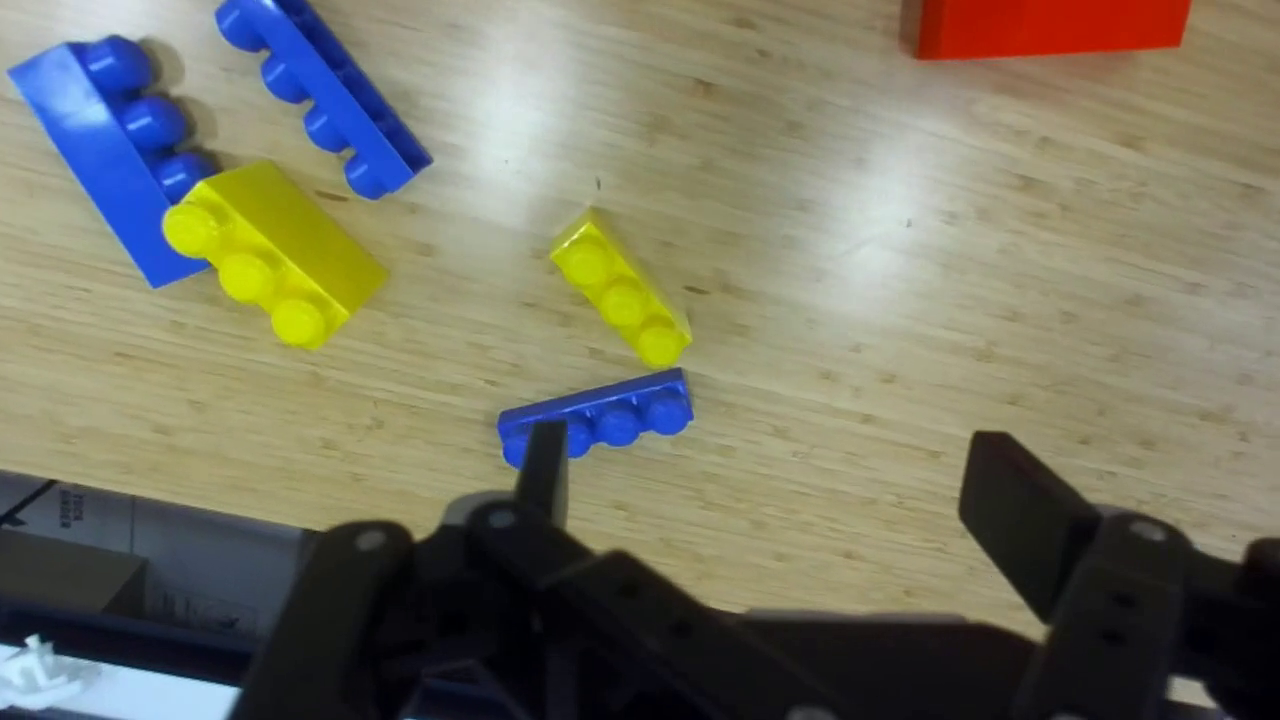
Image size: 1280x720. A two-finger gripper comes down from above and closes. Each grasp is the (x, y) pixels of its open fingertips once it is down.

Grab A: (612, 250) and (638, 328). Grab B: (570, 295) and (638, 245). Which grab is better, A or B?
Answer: B

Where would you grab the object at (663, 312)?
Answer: [[587, 318], [657, 263]]

